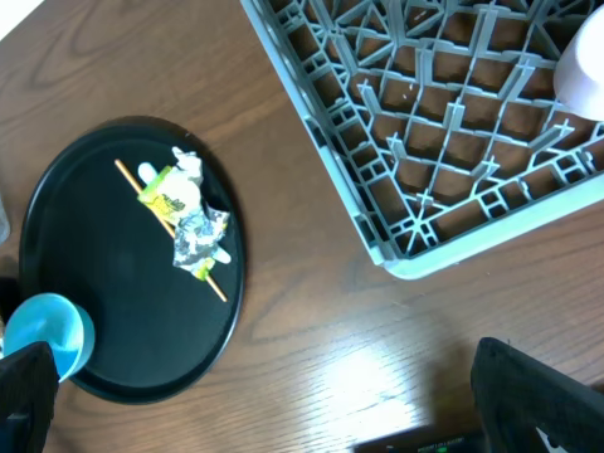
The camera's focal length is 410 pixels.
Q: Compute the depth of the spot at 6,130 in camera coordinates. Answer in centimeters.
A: 59.4 cm.
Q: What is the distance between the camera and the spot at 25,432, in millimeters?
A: 79 mm.
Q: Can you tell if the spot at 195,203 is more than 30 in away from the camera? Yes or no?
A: No.
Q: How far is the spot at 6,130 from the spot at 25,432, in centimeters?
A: 68.3 cm.
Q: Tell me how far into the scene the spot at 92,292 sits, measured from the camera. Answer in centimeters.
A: 54.2 cm.
